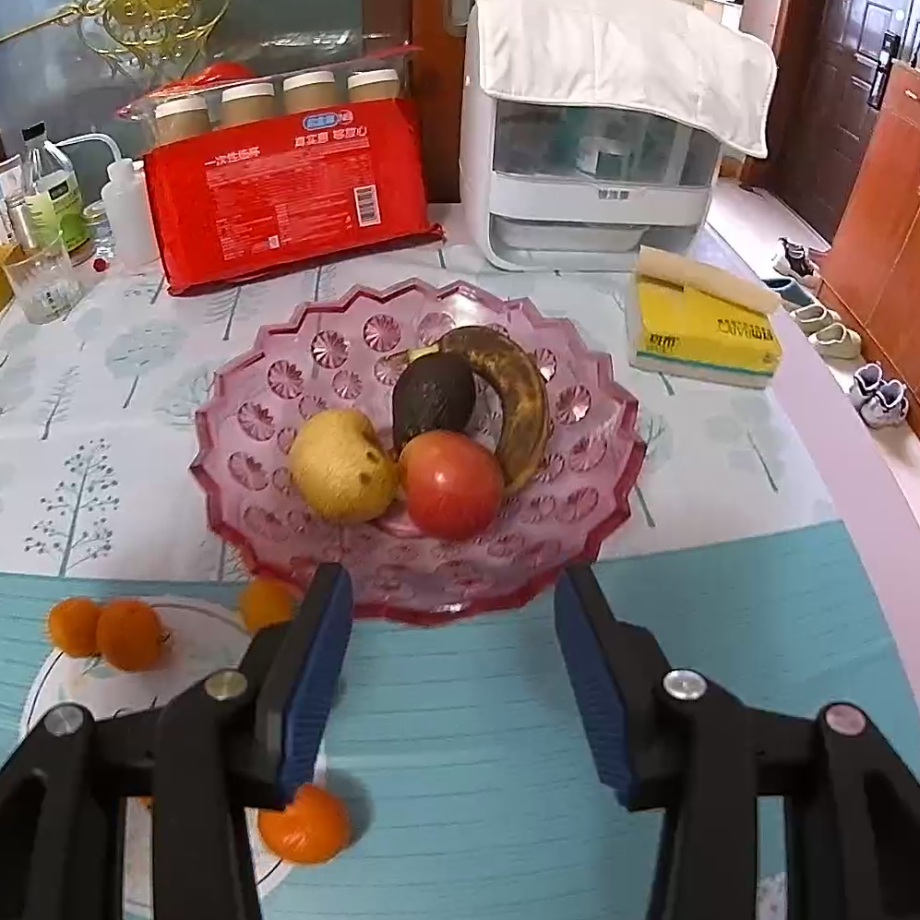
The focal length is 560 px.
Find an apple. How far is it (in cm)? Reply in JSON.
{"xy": [450, 484], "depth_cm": 31.5}
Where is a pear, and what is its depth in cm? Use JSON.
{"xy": [342, 462], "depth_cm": 31.8}
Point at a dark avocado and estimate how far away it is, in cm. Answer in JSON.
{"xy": [433, 400], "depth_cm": 37.5}
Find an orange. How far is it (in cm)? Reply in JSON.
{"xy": [304, 822], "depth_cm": 21.2}
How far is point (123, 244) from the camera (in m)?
0.56
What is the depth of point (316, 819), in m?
0.21
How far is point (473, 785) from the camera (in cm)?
25.6
